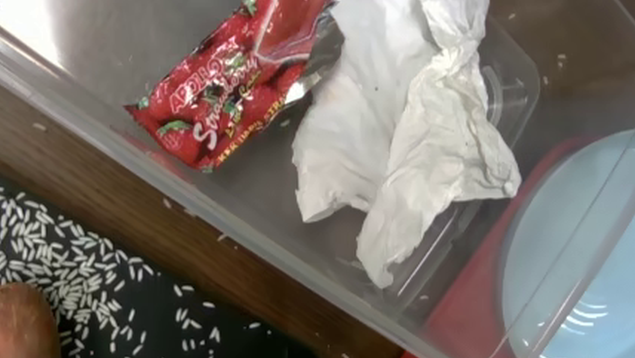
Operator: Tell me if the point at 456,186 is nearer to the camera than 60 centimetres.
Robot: Yes.
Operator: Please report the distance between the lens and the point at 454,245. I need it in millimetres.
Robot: The point at 454,245 sits about 296 millimetres away.
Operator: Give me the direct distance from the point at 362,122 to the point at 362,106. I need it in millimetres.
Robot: Estimated: 8 millimetres.
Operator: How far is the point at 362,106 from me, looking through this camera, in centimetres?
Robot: 25.0 centimetres.
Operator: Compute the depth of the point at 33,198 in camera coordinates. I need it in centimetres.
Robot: I'd say 23.1 centimetres.
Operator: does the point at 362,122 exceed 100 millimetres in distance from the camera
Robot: Yes.
